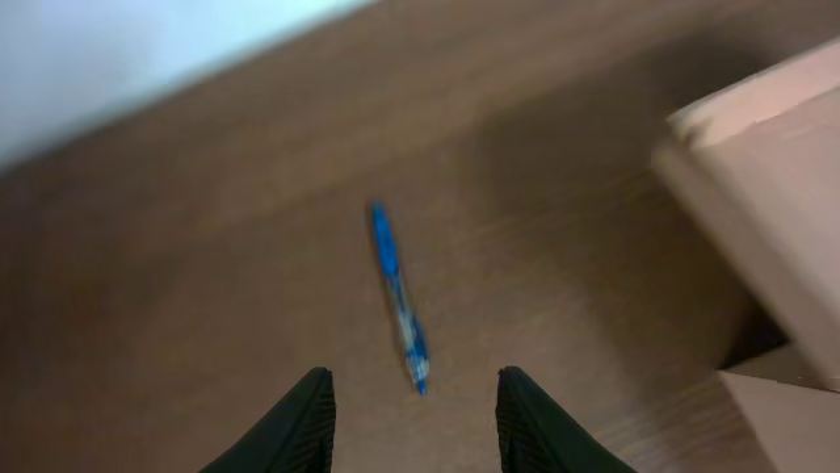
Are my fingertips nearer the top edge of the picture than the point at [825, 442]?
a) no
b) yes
b

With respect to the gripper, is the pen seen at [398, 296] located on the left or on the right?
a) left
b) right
a

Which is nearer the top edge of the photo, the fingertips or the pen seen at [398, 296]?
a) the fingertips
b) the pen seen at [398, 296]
b

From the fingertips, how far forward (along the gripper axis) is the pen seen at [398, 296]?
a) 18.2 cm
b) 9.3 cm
a

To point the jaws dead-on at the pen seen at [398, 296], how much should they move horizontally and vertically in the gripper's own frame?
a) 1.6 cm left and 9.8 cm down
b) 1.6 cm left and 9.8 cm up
a

